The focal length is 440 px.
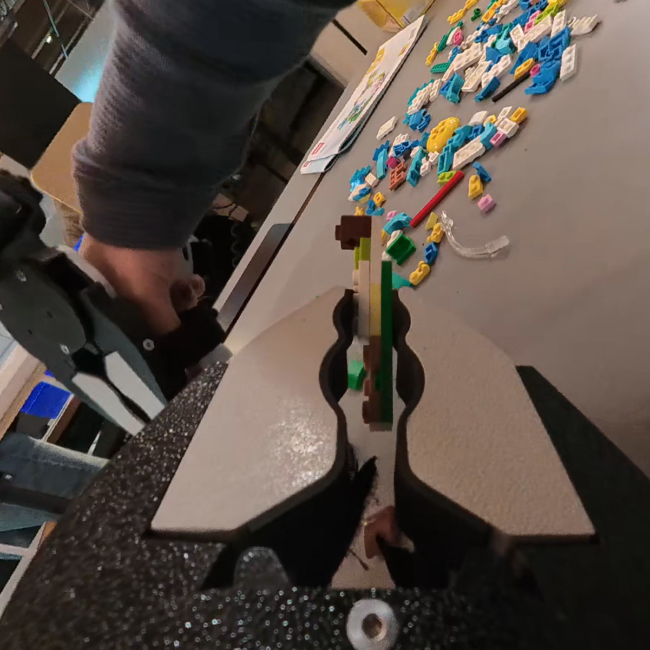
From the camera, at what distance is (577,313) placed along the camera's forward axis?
158 mm

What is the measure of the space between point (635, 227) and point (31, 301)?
27.0 cm

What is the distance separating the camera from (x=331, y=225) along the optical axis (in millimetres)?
442

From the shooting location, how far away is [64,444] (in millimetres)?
1795

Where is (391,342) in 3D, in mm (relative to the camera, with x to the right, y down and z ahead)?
(20, 5, 121)

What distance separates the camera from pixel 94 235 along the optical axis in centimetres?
24.8

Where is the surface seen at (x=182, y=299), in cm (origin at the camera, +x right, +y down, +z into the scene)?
(-8.4, -1.5, 27.7)

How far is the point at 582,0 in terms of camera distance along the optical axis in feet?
0.854

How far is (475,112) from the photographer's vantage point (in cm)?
30.5

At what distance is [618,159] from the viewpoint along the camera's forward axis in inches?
6.92

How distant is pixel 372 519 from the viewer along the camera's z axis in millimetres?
187

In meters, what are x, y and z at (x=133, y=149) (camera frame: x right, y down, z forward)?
(-0.089, -0.084, 0.220)

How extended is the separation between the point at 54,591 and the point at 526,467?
0.070m

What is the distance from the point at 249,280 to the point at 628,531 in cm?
56.5

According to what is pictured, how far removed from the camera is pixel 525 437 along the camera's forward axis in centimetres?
7.5
